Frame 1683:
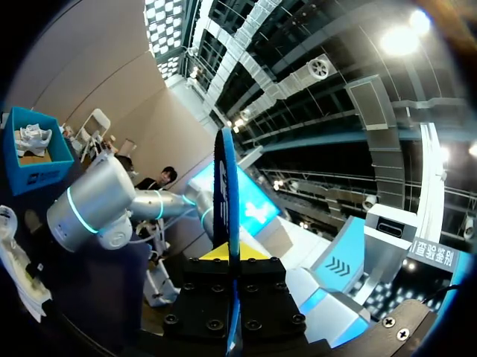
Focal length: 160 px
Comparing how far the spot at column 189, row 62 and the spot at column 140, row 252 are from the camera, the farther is the spot at column 189, row 62.
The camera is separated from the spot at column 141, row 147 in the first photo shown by 6.5 ft.
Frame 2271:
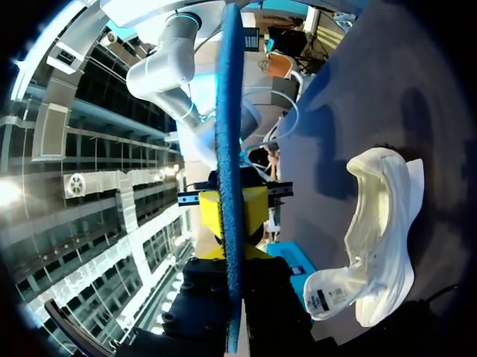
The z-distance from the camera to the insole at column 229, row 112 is 0.2 ft.
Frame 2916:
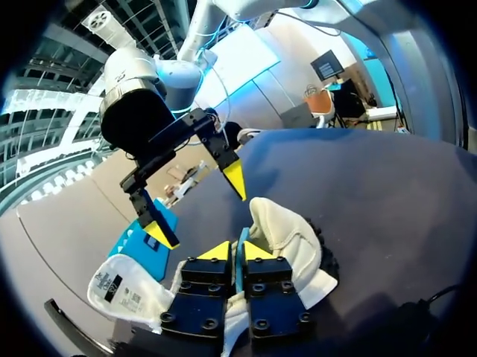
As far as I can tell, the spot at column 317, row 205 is 0.8 ft from the camera.
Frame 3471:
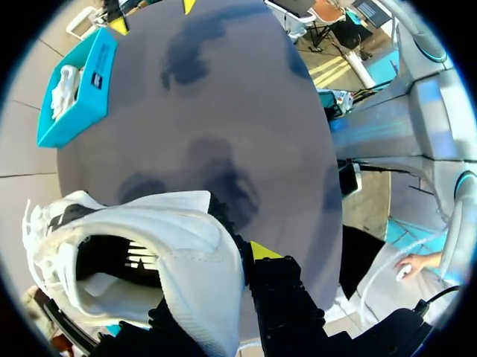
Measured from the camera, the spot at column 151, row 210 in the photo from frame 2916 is 0.5 ft away.
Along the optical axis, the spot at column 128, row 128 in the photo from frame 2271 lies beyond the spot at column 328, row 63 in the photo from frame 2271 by 12.9 ft.
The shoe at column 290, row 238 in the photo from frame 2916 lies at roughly 0.4 ft from the camera.
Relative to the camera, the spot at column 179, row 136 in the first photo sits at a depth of 7.0 ft.
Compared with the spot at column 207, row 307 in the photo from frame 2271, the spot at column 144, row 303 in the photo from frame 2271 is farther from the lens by 11.4 ft.
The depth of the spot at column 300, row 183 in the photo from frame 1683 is 23.7 ft.
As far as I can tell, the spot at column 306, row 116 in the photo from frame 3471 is 1.3 ft from the camera.
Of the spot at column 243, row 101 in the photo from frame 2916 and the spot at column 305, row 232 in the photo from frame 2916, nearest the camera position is the spot at column 305, row 232 in the photo from frame 2916.
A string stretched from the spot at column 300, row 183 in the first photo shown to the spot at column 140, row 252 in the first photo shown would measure 24.4 ft.
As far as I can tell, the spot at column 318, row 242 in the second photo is 1.5 ft from the camera.
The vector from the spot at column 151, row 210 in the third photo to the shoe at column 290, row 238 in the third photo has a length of 0.5 ft.
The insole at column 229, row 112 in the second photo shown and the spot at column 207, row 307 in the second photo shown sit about 0.3 ft from each other.
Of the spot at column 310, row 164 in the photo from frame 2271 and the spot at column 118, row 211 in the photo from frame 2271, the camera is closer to the spot at column 310, row 164 in the photo from frame 2271.
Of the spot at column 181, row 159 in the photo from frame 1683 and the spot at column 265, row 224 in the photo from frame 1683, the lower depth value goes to the spot at column 265, row 224 in the photo from frame 1683.
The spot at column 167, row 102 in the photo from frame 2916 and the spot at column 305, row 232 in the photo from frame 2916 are 1.1 ft apart.
